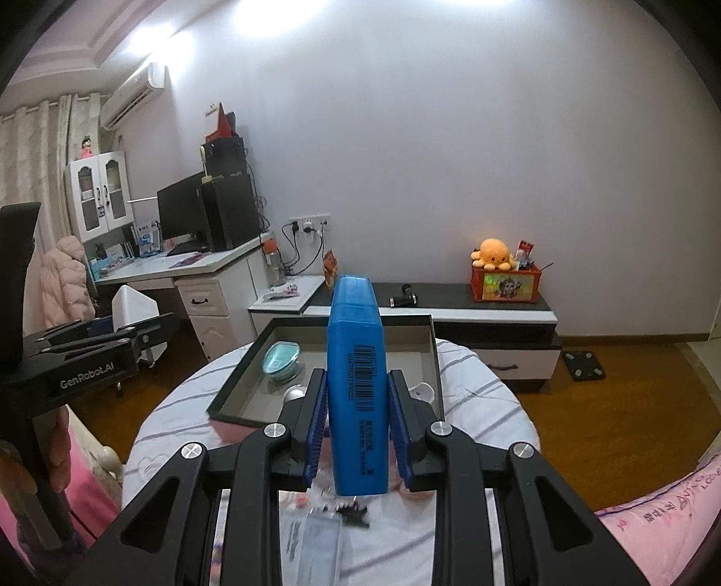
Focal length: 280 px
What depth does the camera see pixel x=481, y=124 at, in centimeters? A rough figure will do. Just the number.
101
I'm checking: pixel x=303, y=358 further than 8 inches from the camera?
yes
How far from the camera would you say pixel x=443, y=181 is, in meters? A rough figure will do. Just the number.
1.21
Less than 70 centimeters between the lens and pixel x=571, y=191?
no
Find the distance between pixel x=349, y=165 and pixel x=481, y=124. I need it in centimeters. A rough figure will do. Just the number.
71
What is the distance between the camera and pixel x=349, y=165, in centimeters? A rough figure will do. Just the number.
127
